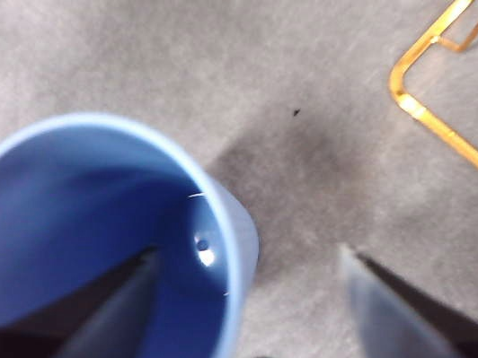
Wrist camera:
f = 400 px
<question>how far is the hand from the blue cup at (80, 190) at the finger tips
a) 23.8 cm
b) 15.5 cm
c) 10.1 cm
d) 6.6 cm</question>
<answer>d</answer>
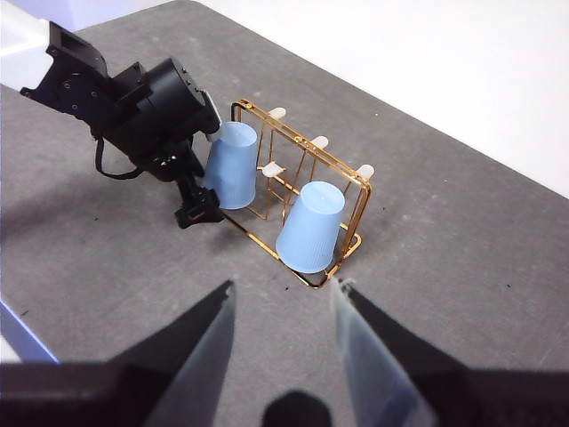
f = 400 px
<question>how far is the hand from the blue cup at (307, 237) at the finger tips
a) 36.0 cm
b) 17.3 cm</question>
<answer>a</answer>
